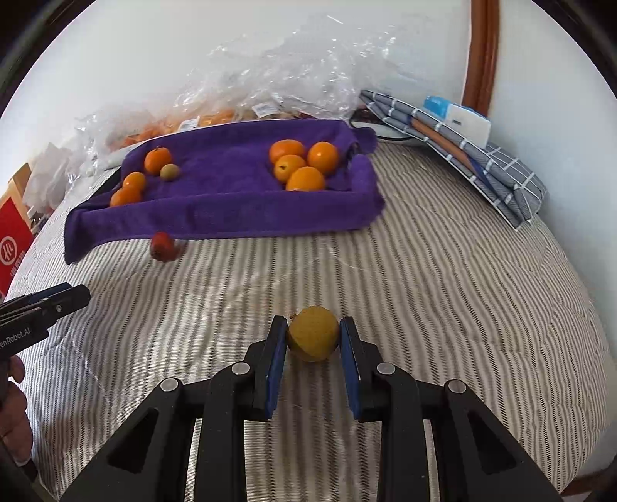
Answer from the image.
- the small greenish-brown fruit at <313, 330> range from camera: 10cm
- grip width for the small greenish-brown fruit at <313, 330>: 2cm
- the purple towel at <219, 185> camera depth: 23cm
